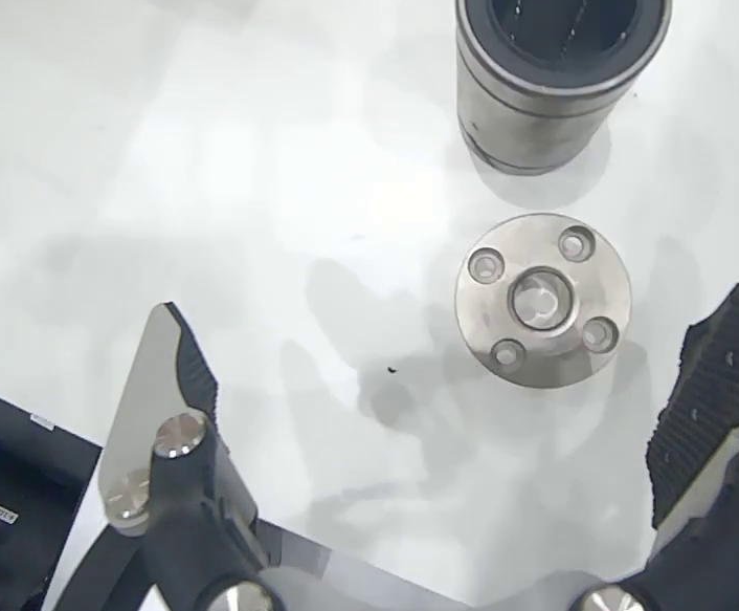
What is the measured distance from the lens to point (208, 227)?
0.660ft

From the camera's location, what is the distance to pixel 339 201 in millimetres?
192

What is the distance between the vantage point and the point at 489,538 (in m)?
0.182

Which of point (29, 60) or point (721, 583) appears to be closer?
point (721, 583)

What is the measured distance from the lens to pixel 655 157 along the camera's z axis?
0.563 feet

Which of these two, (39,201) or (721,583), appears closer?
(721,583)

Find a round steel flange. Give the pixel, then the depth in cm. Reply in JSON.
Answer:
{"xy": [541, 310], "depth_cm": 16.8}

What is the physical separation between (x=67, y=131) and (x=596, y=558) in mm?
264

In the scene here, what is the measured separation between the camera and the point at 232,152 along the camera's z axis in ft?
0.655

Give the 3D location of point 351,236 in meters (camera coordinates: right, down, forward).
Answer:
(-0.008, -0.026, 0.192)

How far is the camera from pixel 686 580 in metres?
0.060

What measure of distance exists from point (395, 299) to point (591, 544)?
4.60 inches

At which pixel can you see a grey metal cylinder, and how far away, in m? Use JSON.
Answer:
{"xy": [558, 35], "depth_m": 0.140}

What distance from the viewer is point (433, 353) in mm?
186

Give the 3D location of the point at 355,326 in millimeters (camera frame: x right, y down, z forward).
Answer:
(-6, 8, 191)

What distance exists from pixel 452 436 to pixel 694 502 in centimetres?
11.6

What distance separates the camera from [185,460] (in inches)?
3.40

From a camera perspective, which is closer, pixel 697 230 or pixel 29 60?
pixel 697 230

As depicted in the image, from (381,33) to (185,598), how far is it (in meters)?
0.190
